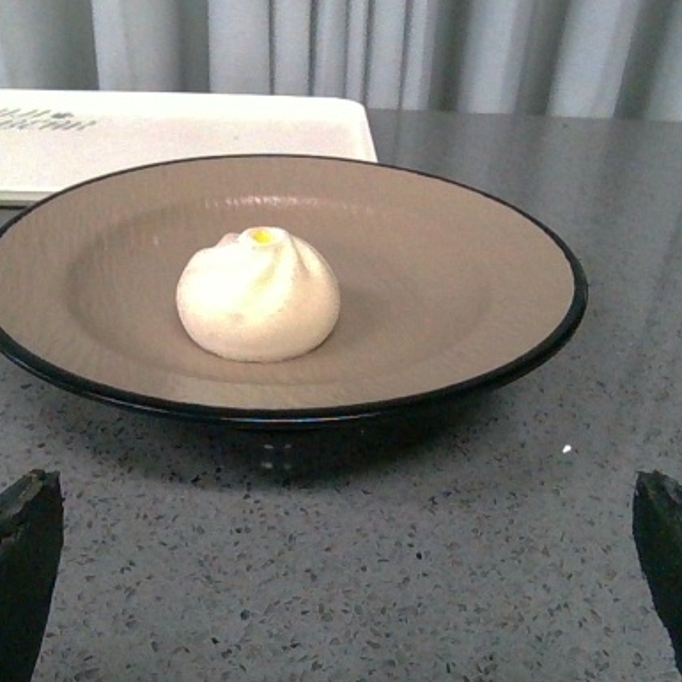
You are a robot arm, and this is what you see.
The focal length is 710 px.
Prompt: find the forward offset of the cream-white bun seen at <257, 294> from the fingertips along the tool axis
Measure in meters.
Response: 0.131m

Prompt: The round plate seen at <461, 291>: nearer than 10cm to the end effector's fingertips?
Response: no

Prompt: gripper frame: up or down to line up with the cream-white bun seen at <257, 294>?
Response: down

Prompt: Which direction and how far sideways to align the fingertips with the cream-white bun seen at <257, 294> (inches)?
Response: left by 0.6in

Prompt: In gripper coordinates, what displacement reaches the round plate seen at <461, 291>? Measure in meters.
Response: right by 0.065m, down by 0.055m and forward by 0.174m

